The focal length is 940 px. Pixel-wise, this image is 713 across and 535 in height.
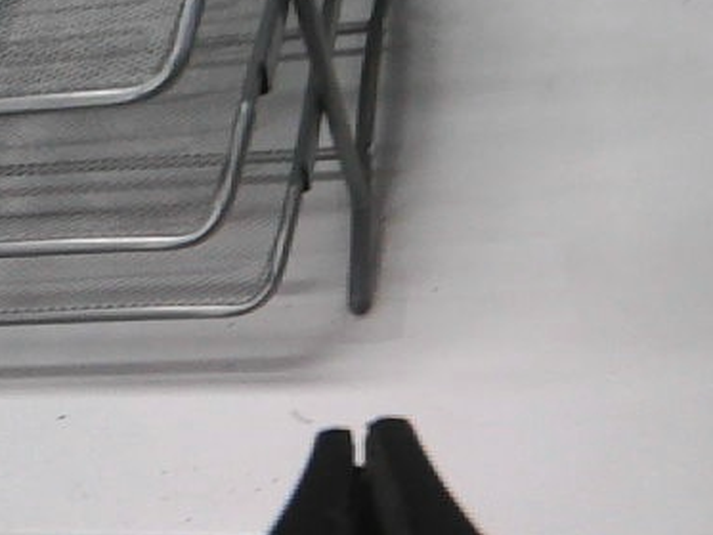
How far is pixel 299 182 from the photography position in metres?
0.406

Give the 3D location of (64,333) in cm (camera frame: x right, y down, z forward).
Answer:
(-14.9, 3.4, 48.3)

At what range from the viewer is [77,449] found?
17.32 inches

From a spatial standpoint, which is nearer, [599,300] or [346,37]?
[599,300]

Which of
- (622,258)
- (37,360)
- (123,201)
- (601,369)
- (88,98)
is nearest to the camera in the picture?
(88,98)

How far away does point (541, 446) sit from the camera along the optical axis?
39.0 centimetres

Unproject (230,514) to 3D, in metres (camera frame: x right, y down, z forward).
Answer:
(-0.054, 0.105, 0.404)

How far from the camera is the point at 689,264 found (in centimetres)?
42.3

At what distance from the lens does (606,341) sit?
41.1 cm

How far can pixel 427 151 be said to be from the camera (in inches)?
19.62

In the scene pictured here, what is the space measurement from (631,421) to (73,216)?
12.24 inches

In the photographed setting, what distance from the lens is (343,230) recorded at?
480 mm

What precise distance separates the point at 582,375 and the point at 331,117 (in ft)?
0.528

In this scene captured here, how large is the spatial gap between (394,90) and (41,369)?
0.241 metres

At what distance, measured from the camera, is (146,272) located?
47.8 centimetres

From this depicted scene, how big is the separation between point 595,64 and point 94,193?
0.284 meters

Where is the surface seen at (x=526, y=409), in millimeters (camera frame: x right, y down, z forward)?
(72, 60, 401)

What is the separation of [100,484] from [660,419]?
244 millimetres

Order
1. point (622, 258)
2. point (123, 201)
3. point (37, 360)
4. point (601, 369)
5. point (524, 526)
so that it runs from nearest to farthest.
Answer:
point (524, 526)
point (601, 369)
point (622, 258)
point (37, 360)
point (123, 201)

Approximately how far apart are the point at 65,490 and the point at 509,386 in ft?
0.668

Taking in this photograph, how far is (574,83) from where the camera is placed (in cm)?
50.3

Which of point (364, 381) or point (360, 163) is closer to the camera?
point (364, 381)

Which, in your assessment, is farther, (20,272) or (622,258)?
(20,272)
